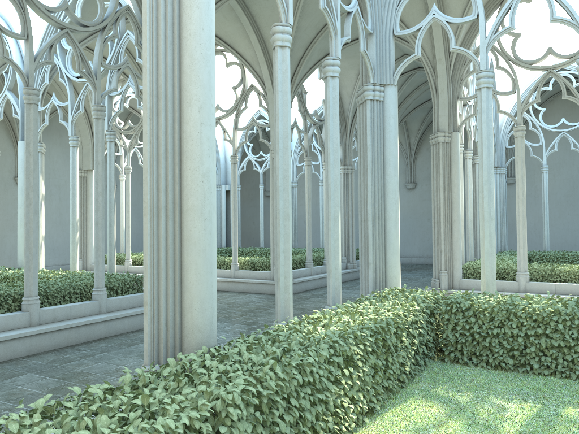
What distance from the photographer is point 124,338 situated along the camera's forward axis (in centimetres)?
847

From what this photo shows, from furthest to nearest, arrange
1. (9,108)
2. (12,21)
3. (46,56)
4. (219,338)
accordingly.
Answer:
1. (9,108)
2. (12,21)
3. (46,56)
4. (219,338)

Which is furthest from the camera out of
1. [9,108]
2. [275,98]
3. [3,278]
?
[9,108]

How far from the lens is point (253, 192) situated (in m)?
30.2

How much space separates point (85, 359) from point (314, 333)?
4125 millimetres

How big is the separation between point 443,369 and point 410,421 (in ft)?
6.11

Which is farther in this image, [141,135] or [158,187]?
[141,135]

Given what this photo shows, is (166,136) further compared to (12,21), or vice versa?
(12,21)

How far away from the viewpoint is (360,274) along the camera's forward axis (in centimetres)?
815

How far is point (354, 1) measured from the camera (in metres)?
7.22

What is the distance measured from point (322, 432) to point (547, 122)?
2238 cm

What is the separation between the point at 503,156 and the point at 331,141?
14.8 meters

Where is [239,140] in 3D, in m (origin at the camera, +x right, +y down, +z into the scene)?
(-2.54, -3.88, 25.42)

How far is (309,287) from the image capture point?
14898mm

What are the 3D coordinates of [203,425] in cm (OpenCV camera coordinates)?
(-44, 107, 258)

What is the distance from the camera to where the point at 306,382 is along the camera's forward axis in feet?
12.0

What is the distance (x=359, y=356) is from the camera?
4352 millimetres

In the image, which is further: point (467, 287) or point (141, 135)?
point (141, 135)

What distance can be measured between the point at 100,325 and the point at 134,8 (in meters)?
6.14

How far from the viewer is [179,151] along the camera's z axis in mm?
3887

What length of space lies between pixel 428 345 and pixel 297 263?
907 cm

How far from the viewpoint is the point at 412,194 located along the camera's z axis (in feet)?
82.9

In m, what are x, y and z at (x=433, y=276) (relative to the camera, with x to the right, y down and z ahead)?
(3.49, 1.43, 12.11)
